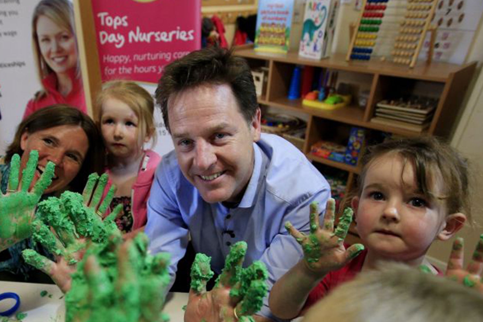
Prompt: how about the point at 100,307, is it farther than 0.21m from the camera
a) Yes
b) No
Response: a

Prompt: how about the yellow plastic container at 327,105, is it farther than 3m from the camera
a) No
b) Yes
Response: a

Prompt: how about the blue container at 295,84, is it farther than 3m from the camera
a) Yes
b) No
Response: b

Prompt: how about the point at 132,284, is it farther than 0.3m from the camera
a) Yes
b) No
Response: a

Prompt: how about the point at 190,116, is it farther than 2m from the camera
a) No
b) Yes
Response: a

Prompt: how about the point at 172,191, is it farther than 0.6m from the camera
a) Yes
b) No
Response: a

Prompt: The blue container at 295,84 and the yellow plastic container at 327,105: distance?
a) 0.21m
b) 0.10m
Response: a

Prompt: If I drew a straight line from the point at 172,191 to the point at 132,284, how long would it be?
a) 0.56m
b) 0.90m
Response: a

